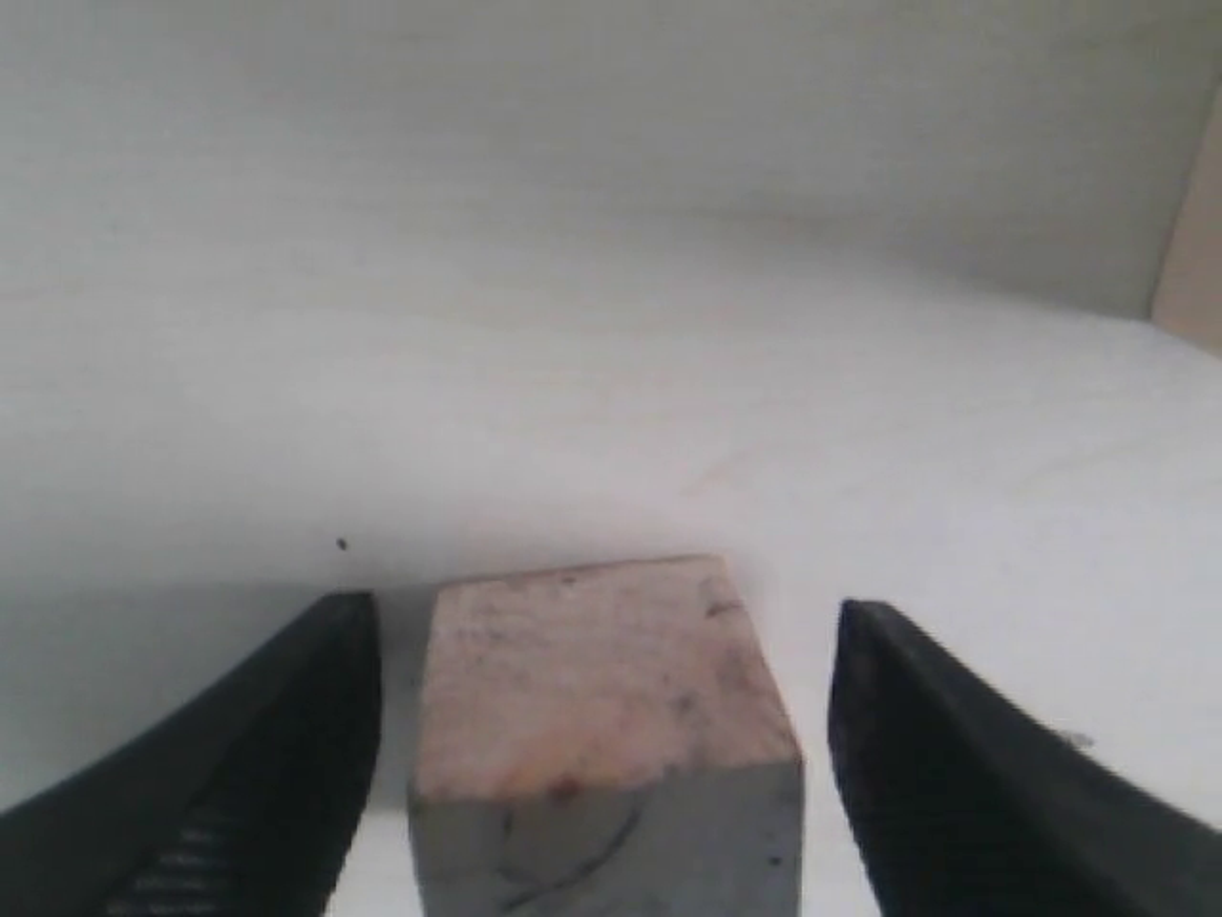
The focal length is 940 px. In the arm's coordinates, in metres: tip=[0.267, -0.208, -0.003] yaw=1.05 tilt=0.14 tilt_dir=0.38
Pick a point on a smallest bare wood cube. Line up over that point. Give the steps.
Smallest bare wood cube: pixel (608, 763)
Spot straight below the gripper: (620, 667)
Gap right in the image ≈ -0.004 m
Gap up in the image ≈ 0.009 m, after correcting for the viewing angle (in raw pixels, the point is below the landing spot)
Image right, in the arm's axes = (cos(yaw), sin(yaw)) = (cos(1.05), sin(1.05)) = (0.498, 0.867)
Image up, in the arm's axes = (-sin(yaw), cos(yaw)) = (-0.867, 0.498)
Move = gap right · image right + gap up · image up = -0.004 · (0.498, 0.867) + 0.009 · (-0.867, 0.498) = (-0.010, 0.001) m
Target = tip + move = (0.267, -0.208) + (-0.010, 0.001) = (0.257, -0.207) m
Distance to move = √((-0.010)² + 0.001²) = 0.010 m
Lined up already (within 0.02 m)? 0.010 < 0.02, so yes
